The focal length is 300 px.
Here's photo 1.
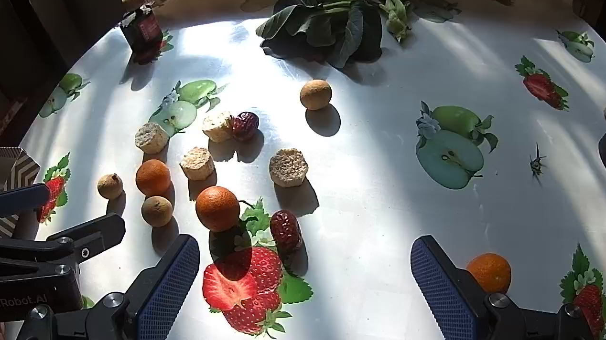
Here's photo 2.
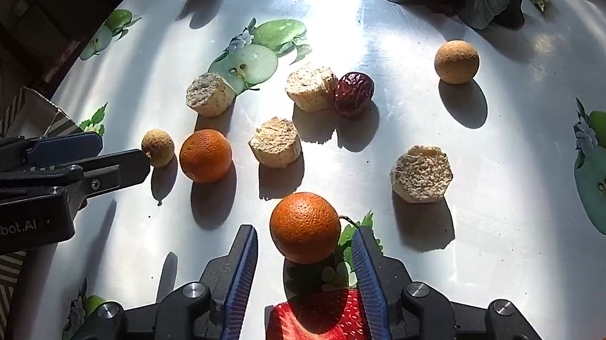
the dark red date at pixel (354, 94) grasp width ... 2.1 centimeters
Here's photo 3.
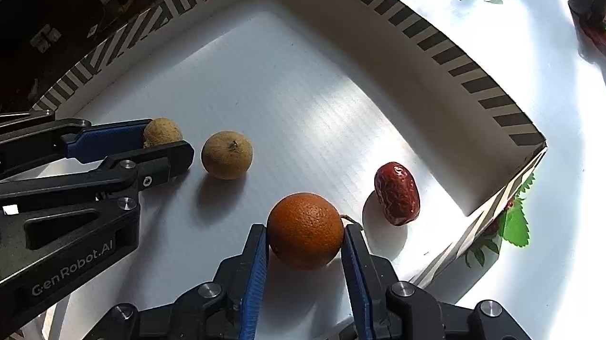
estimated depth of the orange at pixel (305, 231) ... 10.8 centimeters
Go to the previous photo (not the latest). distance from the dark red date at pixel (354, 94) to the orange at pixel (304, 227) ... 7.8 centimeters
